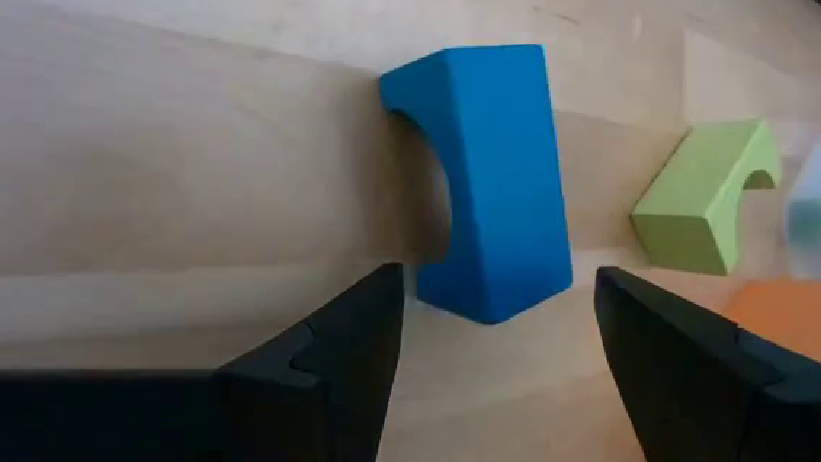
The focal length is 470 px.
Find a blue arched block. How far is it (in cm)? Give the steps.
Position in the image: (471, 92)
Opposite edges: (458, 48), (499, 321)
Apparent span = sqrt((499 - 458)**2 + (321 - 48)**2) = 276 px
Real span ~ 6.0 cm
Distance = focal length * real span / apparent span = 470 * 6.0 / 276 = 10.2 cm
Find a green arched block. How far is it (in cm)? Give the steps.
Position in the image: (722, 161)
Opposite edges: (668, 267), (746, 121)
Apparent span = sqrt((746 - 668)**2 + (267 - 121)**2) = 166 px
Real span ~ 6.7 cm
Distance = focal length * real span / apparent span = 470 * 6.7 / 166 = 19.0 cm
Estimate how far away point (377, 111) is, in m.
0.12
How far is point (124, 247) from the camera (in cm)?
9.0
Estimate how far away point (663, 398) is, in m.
0.08
